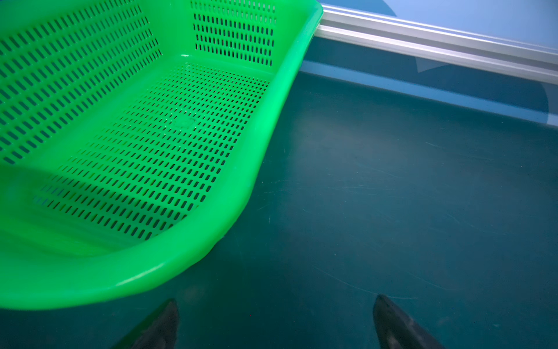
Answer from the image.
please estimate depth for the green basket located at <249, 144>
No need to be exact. The green basket located at <249, 144> lies at roughly 95mm from the camera.
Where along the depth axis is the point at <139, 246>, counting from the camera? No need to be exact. The point at <139, 246> is at a depth of 66mm.
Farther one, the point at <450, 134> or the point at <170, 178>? Comparing how far the point at <450, 134> and the point at <170, 178> are from the camera, the farther is the point at <450, 134>.
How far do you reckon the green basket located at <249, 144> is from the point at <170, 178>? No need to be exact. From the green basket located at <249, 144> to the point at <170, 178> it is 144mm.
